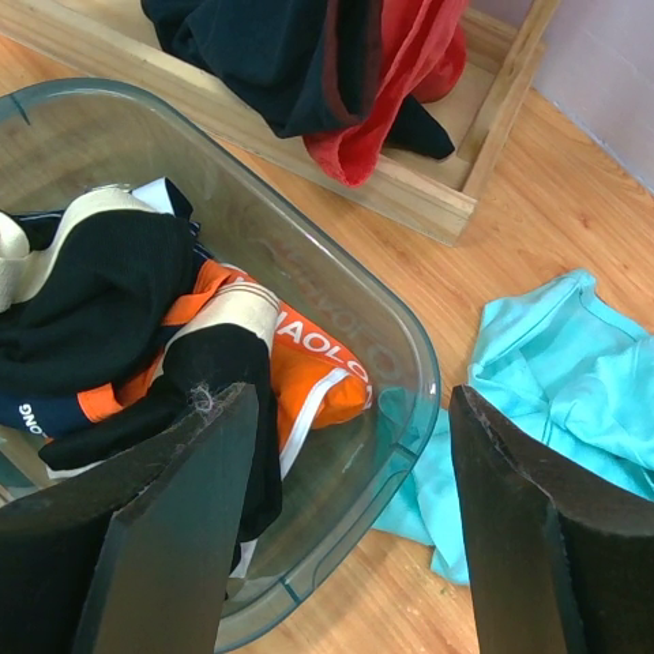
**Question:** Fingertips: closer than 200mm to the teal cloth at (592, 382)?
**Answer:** No

